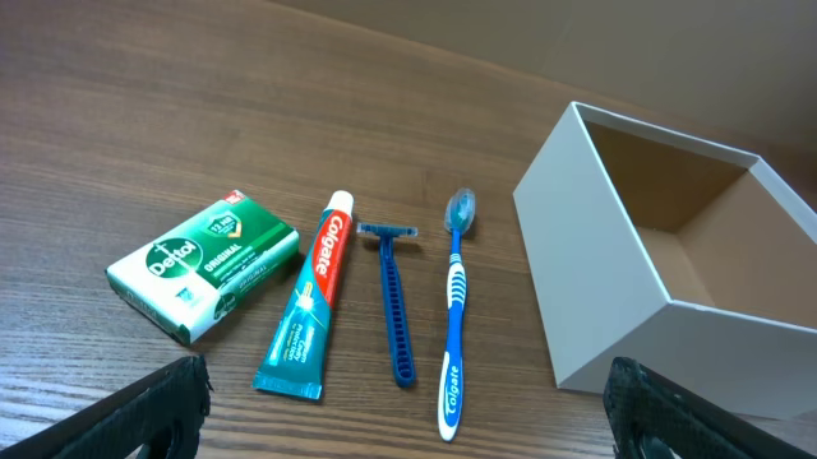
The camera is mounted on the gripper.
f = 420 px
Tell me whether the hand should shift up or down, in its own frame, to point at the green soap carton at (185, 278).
down
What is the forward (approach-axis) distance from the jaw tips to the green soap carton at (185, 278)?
about 110 mm
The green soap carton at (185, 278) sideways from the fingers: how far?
left: 116 mm
